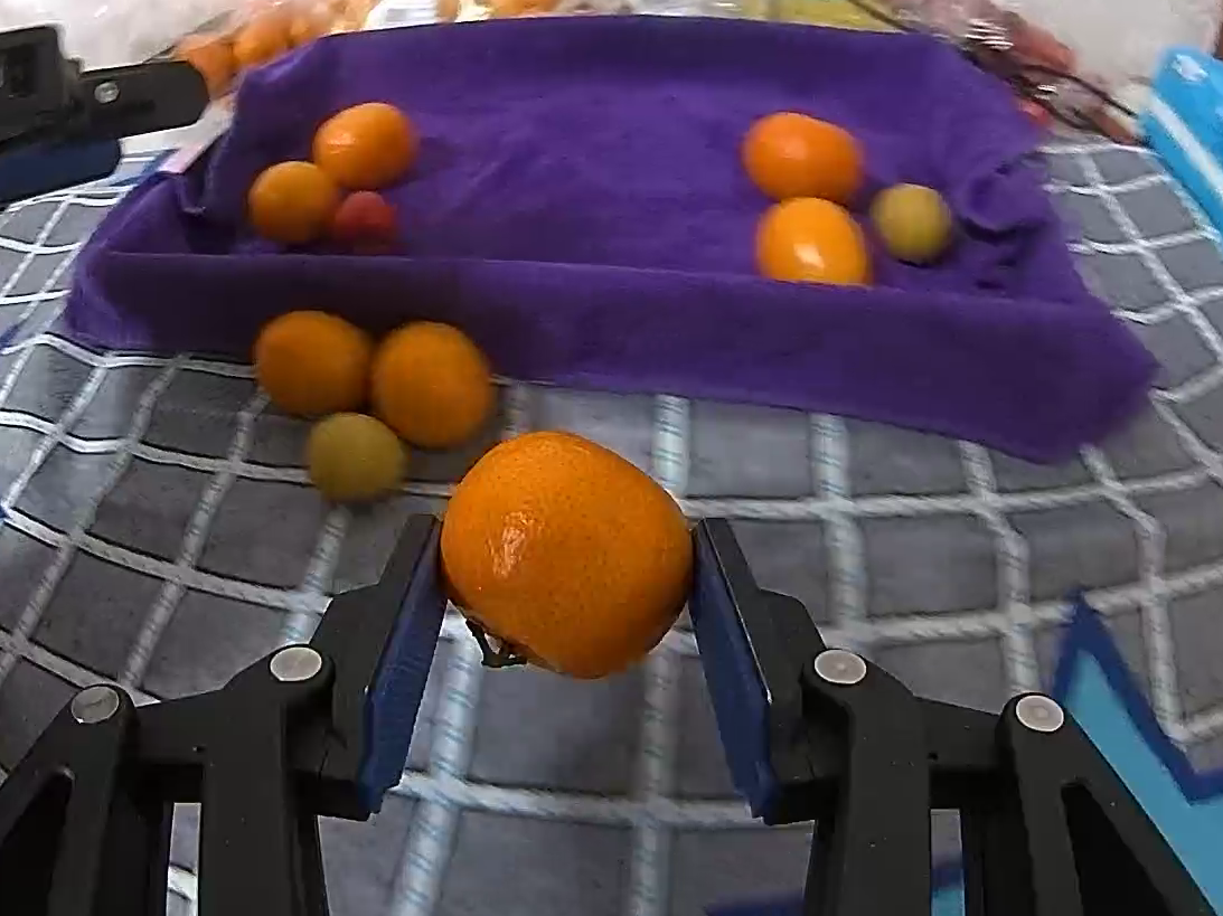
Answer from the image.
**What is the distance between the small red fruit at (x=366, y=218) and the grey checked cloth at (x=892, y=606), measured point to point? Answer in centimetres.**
about 20.3 cm

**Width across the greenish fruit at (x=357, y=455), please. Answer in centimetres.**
about 2.8 cm

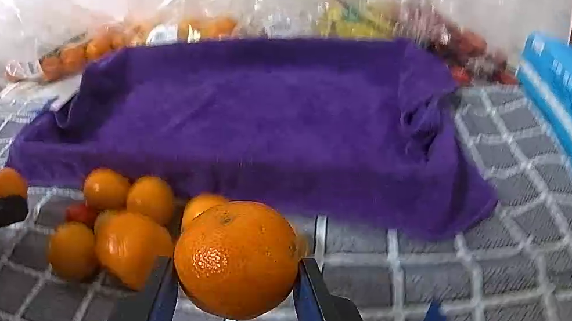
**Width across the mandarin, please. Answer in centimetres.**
about 3.9 cm

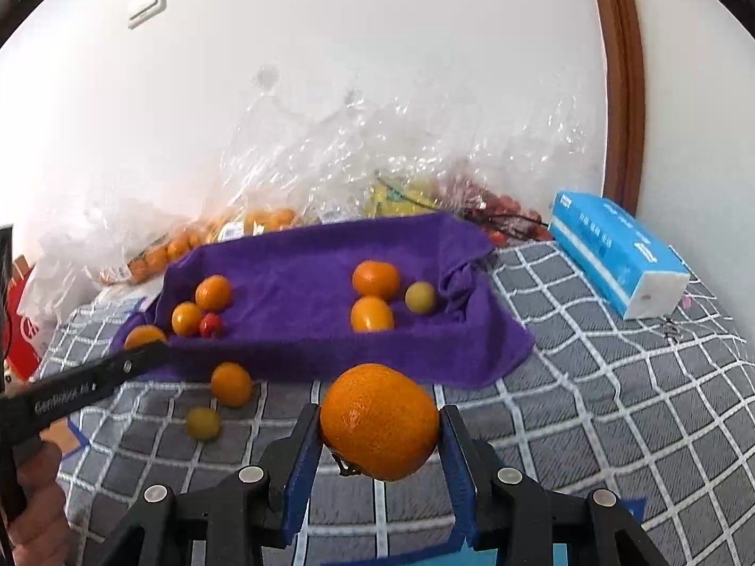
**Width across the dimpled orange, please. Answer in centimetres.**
about 4.0 cm

